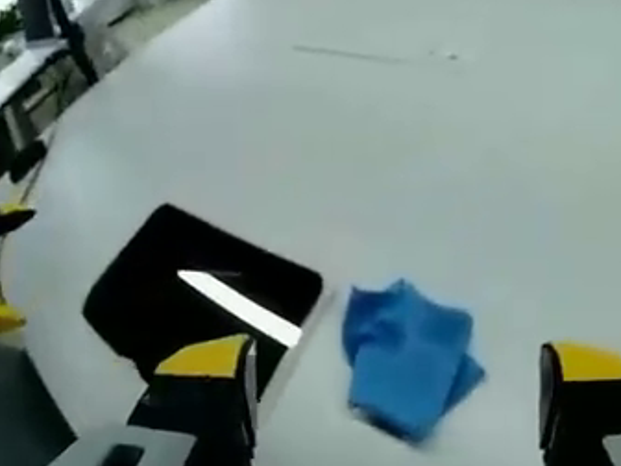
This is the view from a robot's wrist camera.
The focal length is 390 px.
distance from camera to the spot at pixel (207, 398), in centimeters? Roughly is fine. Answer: 9 cm
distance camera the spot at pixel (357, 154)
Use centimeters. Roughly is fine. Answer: 40 cm
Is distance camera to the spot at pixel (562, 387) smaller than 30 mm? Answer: no
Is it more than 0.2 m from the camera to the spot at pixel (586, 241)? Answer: yes
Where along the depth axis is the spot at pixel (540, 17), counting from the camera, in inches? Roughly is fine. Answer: 20 in
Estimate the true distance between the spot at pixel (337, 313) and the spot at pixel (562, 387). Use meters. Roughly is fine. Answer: 0.23 m
